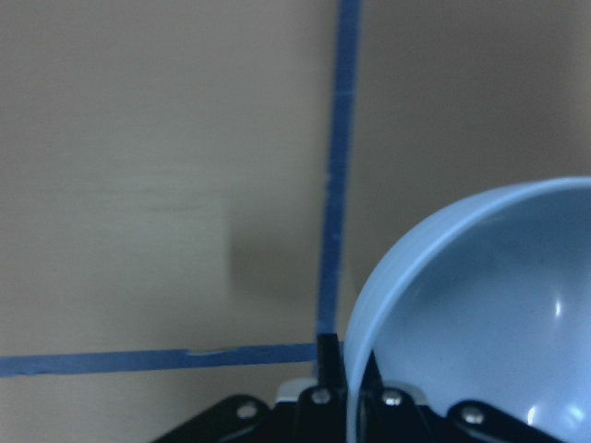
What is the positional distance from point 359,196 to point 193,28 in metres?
0.10

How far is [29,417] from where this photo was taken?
0.680ft

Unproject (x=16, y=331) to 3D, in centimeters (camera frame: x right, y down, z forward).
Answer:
(-13.1, 5.1, 19.9)

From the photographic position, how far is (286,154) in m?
0.20

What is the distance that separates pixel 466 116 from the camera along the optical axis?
0.20m

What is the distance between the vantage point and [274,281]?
0.683ft

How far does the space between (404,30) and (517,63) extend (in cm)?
5.7

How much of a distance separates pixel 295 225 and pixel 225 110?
0.202ft

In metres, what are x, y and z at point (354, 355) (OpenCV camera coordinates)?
(0.018, 0.043, 0.139)

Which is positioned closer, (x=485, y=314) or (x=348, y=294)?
(x=485, y=314)

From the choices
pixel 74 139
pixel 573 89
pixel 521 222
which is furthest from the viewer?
pixel 573 89

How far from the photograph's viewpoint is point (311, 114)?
196mm

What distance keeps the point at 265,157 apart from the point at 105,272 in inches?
3.60

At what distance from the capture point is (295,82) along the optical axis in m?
0.19

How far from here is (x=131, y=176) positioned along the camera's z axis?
19.2 cm

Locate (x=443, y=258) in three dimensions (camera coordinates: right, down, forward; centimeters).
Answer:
(6.0, 1.5, 17.8)

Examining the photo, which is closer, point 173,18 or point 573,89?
point 173,18

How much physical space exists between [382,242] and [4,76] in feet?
0.60

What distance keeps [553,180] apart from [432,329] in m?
0.09

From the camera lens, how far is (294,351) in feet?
0.71

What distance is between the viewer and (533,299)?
0.18m

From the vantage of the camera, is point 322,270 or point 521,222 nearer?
point 521,222

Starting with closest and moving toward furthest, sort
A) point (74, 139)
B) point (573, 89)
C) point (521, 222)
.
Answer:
point (521, 222) → point (74, 139) → point (573, 89)
